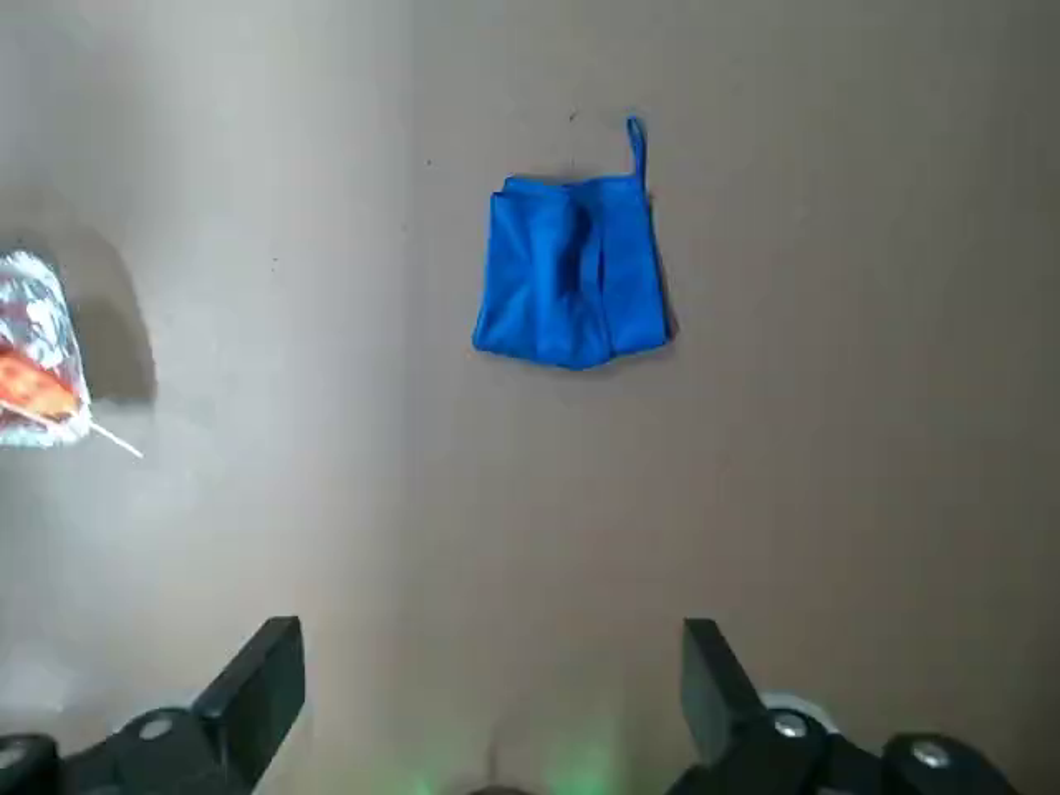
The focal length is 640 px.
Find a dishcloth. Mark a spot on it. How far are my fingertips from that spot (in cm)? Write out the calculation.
Where the fingertips would meet: at (497, 625), depth ≈ 15.6 cm
Dishcloth: at (572, 272), depth ≈ 52.9 cm
Forward = object depth - fingertip depth = 52.9 - 15.6 = 37.3 cm
Right of the fingertips ≈ 4.2 cm
Down from the fingertips ≈ -16.0 cm
Straight-line distance = √(forward² + right² + down²) = √(37.3² + 4.2² + (-16.0)²) = 40.8 cm
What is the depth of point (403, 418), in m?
0.577
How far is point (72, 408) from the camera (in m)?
0.534
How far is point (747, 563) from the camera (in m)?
0.610
